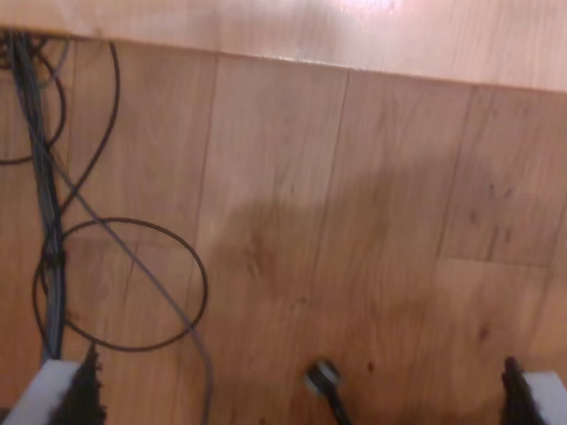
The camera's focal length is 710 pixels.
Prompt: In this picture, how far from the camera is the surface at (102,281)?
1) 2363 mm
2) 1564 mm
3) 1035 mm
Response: 3

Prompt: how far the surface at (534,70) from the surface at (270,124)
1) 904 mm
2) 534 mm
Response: 2

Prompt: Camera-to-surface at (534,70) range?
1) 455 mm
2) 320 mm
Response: 2

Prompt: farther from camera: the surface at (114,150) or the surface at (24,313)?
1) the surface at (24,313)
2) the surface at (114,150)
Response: 1

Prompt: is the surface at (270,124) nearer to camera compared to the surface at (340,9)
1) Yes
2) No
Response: 2

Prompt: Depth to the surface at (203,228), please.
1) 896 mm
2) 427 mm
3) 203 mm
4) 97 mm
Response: 1

